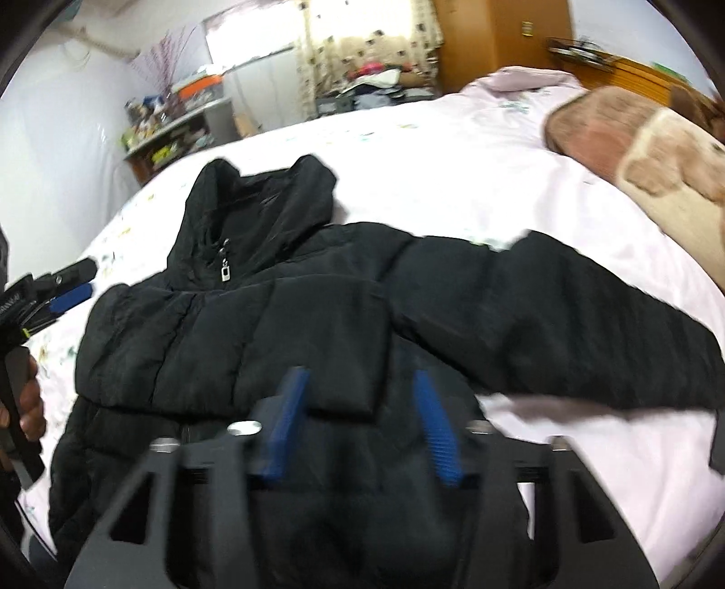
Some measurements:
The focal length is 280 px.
(1) Distance between the spot at pixel (298, 103) and the pink bed at (453, 181) please
(Unit: metres)
Solution: roughly 1.681m
(2) Tell me if the spot at pixel (278, 503) is beyond 0.1m from the camera. True or false?
Solution: True.
(3) Estimate the distance between the camera and the black hooded puffer jacket at (290, 326). (Unit: metres)
Solution: 0.209m or so.
